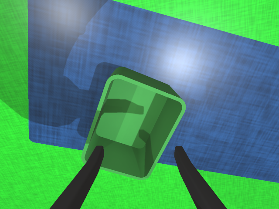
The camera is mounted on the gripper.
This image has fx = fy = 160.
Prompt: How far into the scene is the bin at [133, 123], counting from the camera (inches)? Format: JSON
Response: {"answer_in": 10.2}

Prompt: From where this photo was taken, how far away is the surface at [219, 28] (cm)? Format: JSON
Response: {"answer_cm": 21.7}

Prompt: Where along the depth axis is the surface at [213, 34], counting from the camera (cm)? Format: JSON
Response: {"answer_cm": 21.8}

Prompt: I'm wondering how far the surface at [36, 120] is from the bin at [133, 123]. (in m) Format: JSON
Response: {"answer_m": 0.157}

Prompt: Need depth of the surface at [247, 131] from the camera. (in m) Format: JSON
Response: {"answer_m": 0.275}

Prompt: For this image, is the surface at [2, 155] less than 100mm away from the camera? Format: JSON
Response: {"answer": false}

